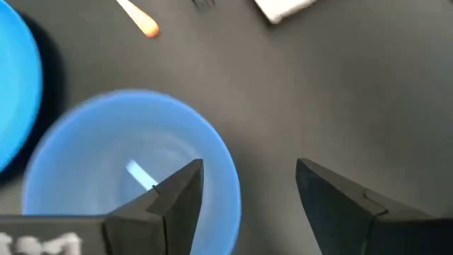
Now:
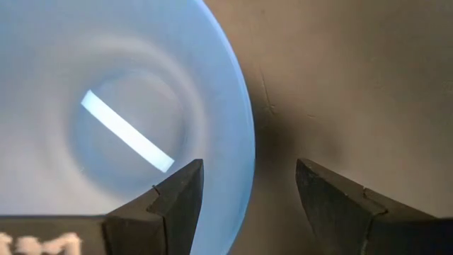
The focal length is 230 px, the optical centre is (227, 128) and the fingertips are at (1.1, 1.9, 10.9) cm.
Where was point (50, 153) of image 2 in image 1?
[95, 198]
